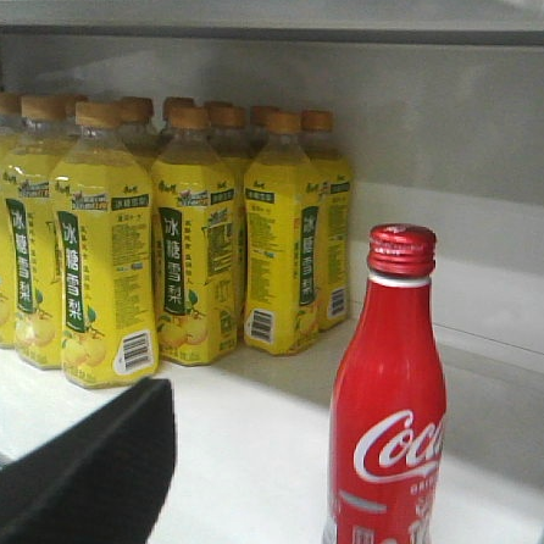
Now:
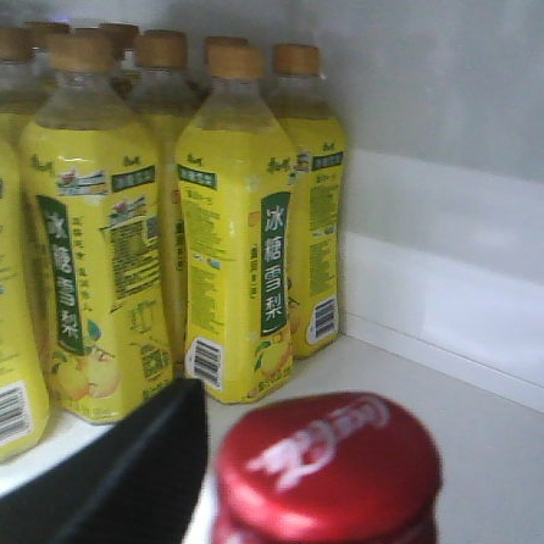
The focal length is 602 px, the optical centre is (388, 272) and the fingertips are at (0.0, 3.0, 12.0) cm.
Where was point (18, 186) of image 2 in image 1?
[152, 200]
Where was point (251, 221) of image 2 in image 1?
[295, 224]
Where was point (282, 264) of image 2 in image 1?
[312, 256]
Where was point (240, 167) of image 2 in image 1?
[290, 188]
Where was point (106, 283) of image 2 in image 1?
[203, 264]
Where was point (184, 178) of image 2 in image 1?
[251, 197]
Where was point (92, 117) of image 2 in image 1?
[197, 157]
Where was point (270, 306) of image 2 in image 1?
[305, 285]
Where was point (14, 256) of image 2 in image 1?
[148, 245]
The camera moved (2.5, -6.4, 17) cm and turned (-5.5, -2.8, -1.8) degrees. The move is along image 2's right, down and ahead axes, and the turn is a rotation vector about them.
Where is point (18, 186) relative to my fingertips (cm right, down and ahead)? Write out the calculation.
Same point in image 1: (152, 200)
Lens distortion: small
Without the rotation = (152, 200) rotated by (5.5, 2.8, 1.8) degrees = (185, 135)
Disparity in x = 185 − 18 = 167 px
Pixels from centre = 185 − 388 = -203 px
Depth = (focal length × move right − pixels from centre × move ahead) ÷ disparity = (602 × 2.5 − (-203) × 17) ÷ 167 = (1505 − (-3451)) ÷ 167 = 4956 ÷ 167 = 29.7 cm
Right of the camera ≈ -18.1 cm
Down from the camera ≈ -4.2 cm
Offset = (right, down, depth) − fingertips = (-18.1, -4.2, 29.7) − (0.0, 3.0, 12.0) = (-18.1, -7.2, 17.7) cm
Between the fingers? no
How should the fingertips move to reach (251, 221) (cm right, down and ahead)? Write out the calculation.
Same point in image 1: (295, 224)
Lens distortion: small
Without the rotation = (295, 224) rotated by (5.5, 2.8, 1.8) degrees = (326, 163)
Disparity in x = 326 − 251 = 75 px
Pixels from centre = 326 − 388 = -62 px
Depth = (focal length × move right − pixels from centre × move ahead) ÷ disparity = (602 × 2.5 − (-62) × 17) ÷ 75 = (1505 − (-1054)) ÷ 75 = 2559 ÷ 75 = 34.1 cm
Right of the camera = (x − centre x) × depth ÷ focal length = (251 − 388) × 34.1 ÷ 602 = -7.8 cm
Down from the camera = (y − centre y) × depth ÷ focal length = (221 − 272) × 34.1 ÷ 602 = -2.9 cm
Offset = (right, down, depth) − fingertips = (-7.8, -2.9, 34.1) − (0.0, 3.0, 12.0) = (-7.8, -5.9, 22.1) cm
Between the fingers? no
